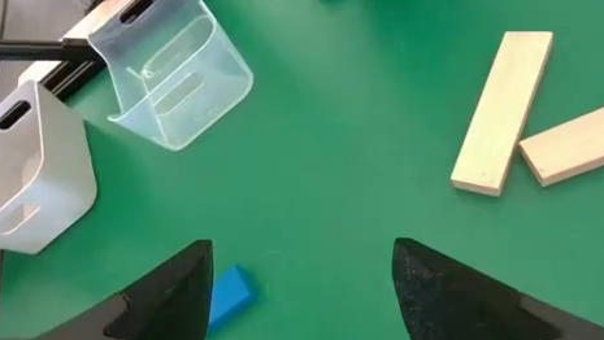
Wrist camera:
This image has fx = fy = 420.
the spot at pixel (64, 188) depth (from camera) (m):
0.42
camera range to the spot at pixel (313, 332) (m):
0.29
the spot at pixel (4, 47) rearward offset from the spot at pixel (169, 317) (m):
0.45
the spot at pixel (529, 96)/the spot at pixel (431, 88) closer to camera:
spot at pixel (529, 96)
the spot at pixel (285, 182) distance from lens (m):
0.36
